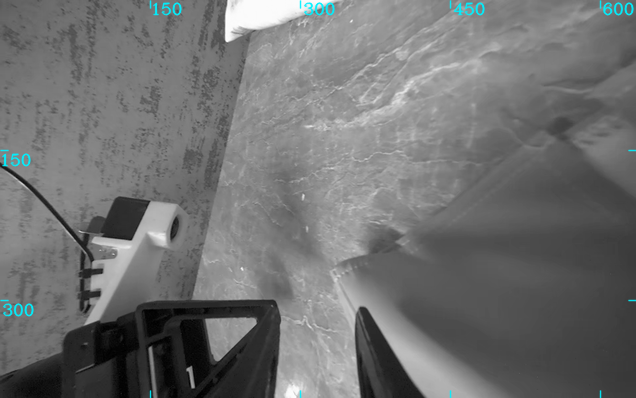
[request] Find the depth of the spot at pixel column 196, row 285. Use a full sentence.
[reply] The camera is separated from the spot at pixel column 196, row 285 by 42 centimetres.
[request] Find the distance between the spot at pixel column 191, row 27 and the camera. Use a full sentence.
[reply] In camera coordinates, the spot at pixel column 191, row 27 has a depth of 36 centimetres.
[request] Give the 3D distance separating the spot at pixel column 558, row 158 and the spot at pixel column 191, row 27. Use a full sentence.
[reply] Going straight from the spot at pixel column 558, row 158 to the spot at pixel column 191, row 27 covers 47 centimetres.
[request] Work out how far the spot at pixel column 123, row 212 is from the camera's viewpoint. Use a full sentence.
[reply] The spot at pixel column 123, row 212 is at a depth of 16 centimetres.
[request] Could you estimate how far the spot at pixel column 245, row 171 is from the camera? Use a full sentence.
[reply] The spot at pixel column 245, row 171 is at a depth of 32 centimetres.
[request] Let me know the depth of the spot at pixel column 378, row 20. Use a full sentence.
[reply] The spot at pixel column 378, row 20 has a depth from the camera of 17 centimetres.
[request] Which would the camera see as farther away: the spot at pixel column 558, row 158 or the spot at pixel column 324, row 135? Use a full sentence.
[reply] Of the spot at pixel column 558, row 158 and the spot at pixel column 324, row 135, the one with the larger depth is the spot at pixel column 324, row 135.
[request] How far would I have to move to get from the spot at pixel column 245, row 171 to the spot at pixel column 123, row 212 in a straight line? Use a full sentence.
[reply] The straight-line distance between the spot at pixel column 245, row 171 and the spot at pixel column 123, row 212 is 16 centimetres.
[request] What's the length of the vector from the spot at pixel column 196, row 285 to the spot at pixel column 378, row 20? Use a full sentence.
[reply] The distance of the spot at pixel column 196, row 285 from the spot at pixel column 378, row 20 is about 46 centimetres.
